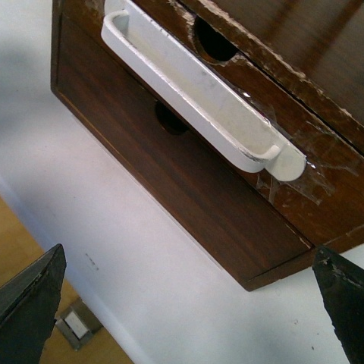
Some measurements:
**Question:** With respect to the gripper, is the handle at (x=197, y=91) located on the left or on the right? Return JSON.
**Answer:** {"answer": "right"}

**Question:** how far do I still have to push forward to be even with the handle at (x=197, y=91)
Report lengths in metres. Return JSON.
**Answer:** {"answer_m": 0.162}

